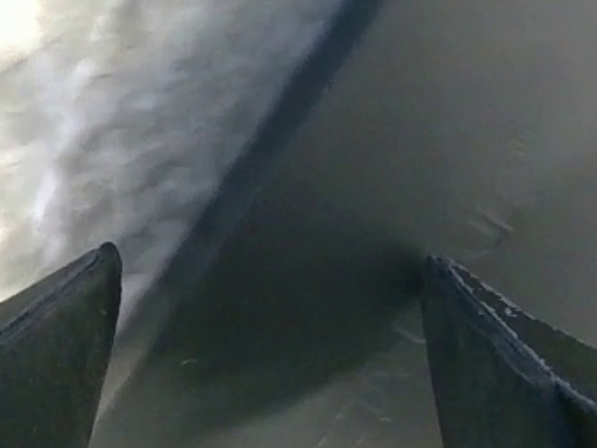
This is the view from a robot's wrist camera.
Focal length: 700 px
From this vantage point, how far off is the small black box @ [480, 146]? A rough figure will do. 15 centimetres
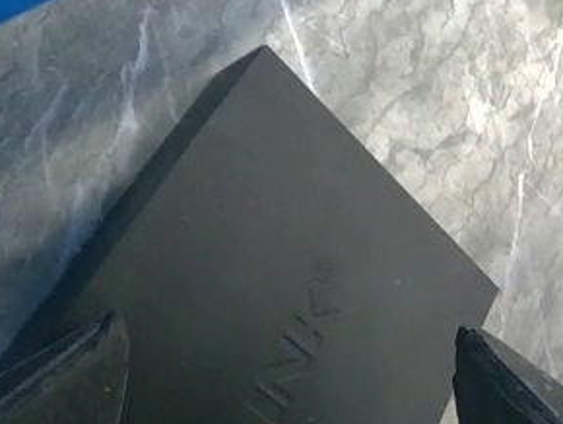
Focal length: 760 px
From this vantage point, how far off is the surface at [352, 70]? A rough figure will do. 24 centimetres
